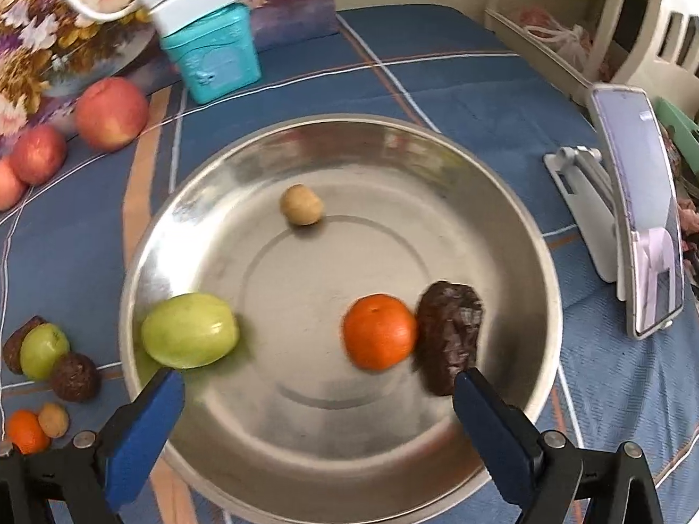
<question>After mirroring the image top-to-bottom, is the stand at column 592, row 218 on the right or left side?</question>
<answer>right</answer>
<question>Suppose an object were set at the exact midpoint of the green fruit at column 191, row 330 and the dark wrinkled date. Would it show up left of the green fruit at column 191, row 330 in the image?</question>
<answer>no</answer>
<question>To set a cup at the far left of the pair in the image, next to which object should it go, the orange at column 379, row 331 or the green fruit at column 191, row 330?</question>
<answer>the green fruit</answer>
